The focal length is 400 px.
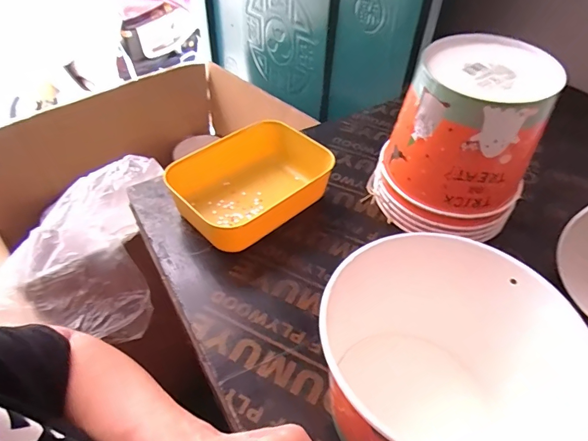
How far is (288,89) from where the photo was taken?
39.57 inches

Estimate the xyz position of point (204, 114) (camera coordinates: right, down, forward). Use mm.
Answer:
(-284, -332, 1243)

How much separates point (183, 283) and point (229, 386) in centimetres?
13.0

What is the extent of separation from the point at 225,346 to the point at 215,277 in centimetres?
8.6

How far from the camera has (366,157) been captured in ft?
1.960

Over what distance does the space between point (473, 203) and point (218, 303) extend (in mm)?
293

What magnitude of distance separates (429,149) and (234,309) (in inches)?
10.32

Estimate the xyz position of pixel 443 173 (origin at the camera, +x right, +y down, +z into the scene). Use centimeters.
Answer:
(15.5, -4.8, 42.6)

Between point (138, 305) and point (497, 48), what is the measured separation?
0.582 m

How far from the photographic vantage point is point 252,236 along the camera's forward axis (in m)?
0.457

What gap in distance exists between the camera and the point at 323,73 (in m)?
0.871

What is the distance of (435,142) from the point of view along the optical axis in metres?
0.414

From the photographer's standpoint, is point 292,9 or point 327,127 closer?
point 327,127

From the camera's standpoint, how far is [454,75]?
0.408 m

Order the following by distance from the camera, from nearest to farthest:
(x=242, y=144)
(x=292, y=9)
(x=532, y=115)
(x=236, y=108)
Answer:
(x=532, y=115), (x=242, y=144), (x=292, y=9), (x=236, y=108)

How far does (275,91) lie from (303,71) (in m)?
0.127

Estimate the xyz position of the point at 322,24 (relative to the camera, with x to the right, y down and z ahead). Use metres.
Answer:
(0.060, -0.415, 0.854)

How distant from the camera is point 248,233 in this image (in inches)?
17.51

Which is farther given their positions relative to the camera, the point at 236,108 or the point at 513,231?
the point at 236,108

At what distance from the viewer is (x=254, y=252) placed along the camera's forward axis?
0.470 meters

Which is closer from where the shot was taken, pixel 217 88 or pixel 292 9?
pixel 292 9

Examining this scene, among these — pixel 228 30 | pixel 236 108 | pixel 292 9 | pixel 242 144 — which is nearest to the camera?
pixel 242 144

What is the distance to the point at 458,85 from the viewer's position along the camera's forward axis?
40.3 cm
